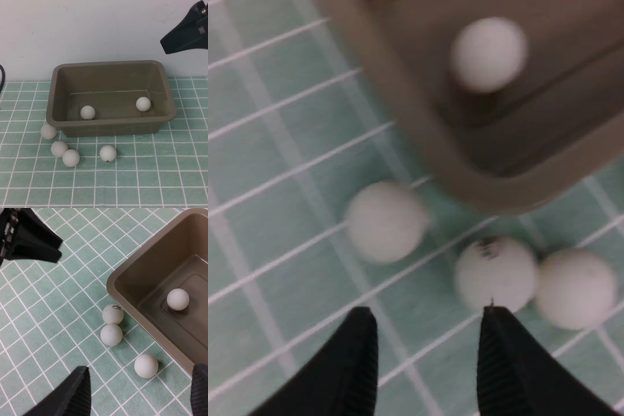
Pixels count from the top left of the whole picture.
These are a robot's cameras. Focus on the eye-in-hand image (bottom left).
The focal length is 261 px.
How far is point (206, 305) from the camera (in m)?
0.49
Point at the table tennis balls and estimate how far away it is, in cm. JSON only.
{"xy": [177, 299], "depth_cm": 47.1}
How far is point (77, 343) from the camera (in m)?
0.51
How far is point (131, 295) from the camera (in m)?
0.49
